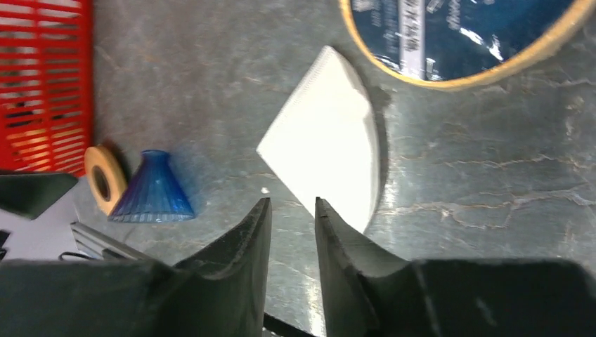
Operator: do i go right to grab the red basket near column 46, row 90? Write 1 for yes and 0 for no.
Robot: 0
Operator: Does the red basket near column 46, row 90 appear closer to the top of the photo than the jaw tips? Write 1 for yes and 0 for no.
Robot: 1
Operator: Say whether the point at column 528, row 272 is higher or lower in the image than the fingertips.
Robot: lower
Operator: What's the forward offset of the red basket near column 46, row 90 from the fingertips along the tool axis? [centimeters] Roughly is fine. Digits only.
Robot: 26
